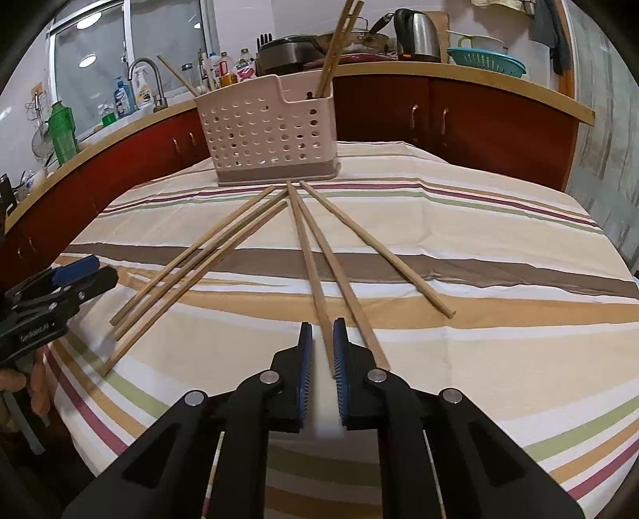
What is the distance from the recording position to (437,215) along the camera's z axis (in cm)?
21.2

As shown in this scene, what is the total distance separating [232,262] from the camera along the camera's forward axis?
0.649ft

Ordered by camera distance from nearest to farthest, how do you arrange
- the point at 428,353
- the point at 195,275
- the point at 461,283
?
1. the point at 428,353
2. the point at 461,283
3. the point at 195,275

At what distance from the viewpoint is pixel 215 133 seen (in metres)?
0.28

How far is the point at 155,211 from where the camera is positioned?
318mm

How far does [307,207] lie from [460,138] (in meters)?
0.48

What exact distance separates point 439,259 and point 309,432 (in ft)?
0.48

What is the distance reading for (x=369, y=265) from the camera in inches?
6.87

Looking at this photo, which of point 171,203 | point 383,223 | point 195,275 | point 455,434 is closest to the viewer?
point 455,434

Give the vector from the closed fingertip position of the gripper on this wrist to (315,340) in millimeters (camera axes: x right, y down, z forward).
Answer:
(-4, 4, 7)

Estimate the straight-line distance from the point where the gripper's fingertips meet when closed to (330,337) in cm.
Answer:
0.9

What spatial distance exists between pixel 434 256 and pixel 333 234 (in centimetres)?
8.6

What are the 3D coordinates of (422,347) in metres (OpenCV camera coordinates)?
(0.056, 0.043, 0.122)

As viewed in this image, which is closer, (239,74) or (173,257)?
(173,257)

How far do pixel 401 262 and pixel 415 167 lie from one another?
0.21m

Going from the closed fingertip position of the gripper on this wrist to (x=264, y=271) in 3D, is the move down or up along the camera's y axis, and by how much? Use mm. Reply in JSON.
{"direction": "up", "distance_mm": 35}

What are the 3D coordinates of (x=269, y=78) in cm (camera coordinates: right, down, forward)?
(-5.9, -21.8, 21.2)

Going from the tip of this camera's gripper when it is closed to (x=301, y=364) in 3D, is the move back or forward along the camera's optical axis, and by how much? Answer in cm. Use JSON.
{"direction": "back", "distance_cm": 4.1}

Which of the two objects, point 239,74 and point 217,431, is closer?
point 217,431

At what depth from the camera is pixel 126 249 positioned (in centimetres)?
24.9

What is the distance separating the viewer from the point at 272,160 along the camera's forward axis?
0.29 metres

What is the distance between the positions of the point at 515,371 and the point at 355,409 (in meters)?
0.10

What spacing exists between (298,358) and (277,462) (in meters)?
0.06

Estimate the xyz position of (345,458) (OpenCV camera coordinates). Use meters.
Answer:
(0.011, 0.086, 0.086)

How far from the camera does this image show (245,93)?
0.23 metres

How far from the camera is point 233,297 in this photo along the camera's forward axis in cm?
16.8

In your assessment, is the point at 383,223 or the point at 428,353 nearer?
the point at 428,353
